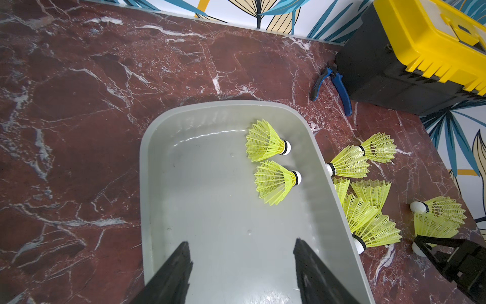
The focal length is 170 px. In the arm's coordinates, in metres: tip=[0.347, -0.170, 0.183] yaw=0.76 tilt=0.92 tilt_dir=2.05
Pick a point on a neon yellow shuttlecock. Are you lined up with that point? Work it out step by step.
Neon yellow shuttlecock: pixel (348, 165)
Going straight down, the gripper lands at: (202, 236)
Offset right in the picture ≈ 0.253 m
Offset up in the picture ≈ 0.112 m
Picture right, in the arm's axes = (cos(yaw), sin(yaw)) = (cos(0.76), sin(0.76)) = (0.725, 0.689)
Picture up, in the arm's axes = (-sin(yaw), cos(yaw)) = (-0.689, 0.725)
Move = offset right × picture right + offset up × picture up = 0.253 × (0.725, 0.689) + 0.112 × (-0.689, 0.725) = (0.106, 0.256) m
Target = tip + move = (0.347, -0.170) + (0.106, 0.256) = (0.453, 0.086) m
Length of the move = √(0.106² + 0.256²) = 0.277 m
Lined up (within 0.02 m)? 0.277 ≥ 0.02, so no
